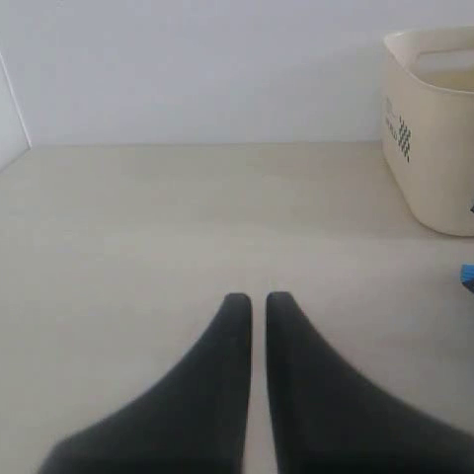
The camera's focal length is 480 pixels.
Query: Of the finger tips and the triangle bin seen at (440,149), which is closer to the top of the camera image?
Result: the triangle bin seen at (440,149)
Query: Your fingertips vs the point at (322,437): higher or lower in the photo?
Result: higher
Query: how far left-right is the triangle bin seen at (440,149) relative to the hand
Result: 0.150 m to the right
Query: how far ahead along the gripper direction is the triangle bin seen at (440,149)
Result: ~0.300 m
